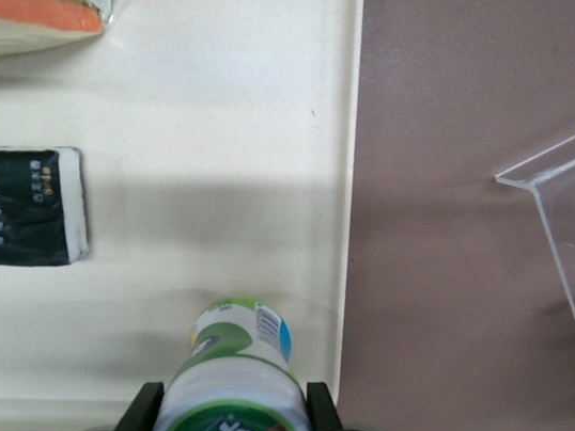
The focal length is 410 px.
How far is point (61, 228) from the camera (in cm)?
18.8
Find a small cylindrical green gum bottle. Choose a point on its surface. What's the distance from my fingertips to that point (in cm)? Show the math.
Where the fingertips would meet: at (238, 397), depth ≈ 15.5 cm
Small cylindrical green gum bottle: at (233, 427), depth ≈ 12.9 cm
Ahead = object depth - fingertip depth = 12.9 - 15.5 = -2.6 cm
Right of the fingertips ≈ 0.0 cm
Down from the fingertips ≈ 0.1 cm
Distance = √(ahead² + right² + down²) = √((-2.6)² + 0.0² + 0.1²) = 2.6 cm
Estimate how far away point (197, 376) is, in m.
0.14
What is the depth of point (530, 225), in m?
0.21
